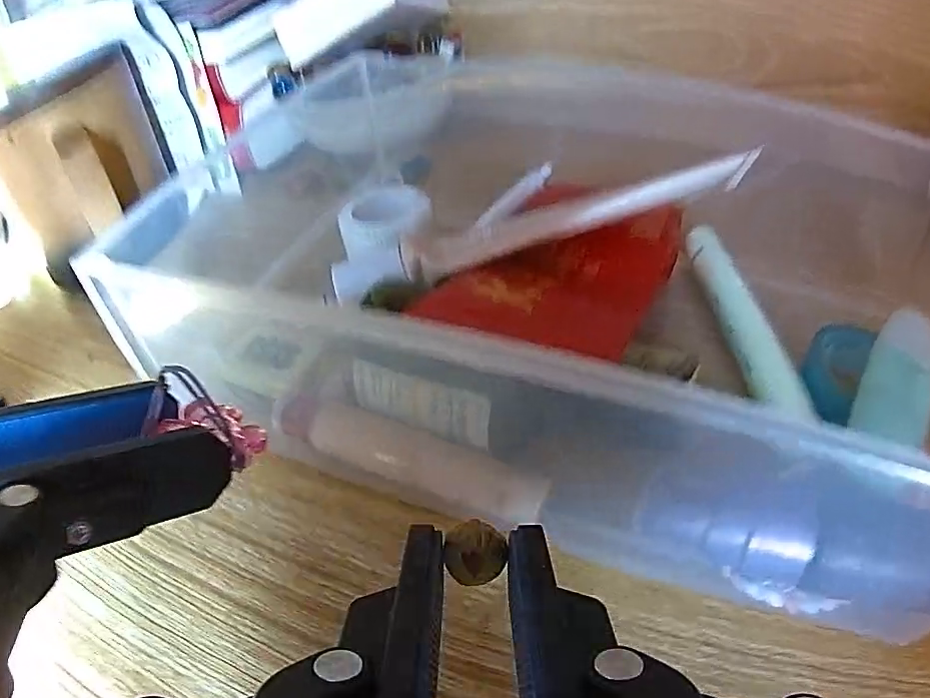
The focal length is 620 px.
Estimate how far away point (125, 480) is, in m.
0.103
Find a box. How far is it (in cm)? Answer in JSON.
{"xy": [648, 473], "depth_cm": 11.8}
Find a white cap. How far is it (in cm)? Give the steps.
Pixel: (380, 264)
Edges: (335, 288), (403, 259)
Size in the image = √((403 − 335)² + (288 − 259)²) = 74 px
Physical size ≈ 2.4 cm
Depth = focal length × physical size / size in the image = 620 × 2.4 / 74 = 20.1 cm
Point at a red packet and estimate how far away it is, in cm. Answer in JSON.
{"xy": [581, 291], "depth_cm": 17.5}
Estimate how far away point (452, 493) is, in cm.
16.3
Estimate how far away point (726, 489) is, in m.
0.112
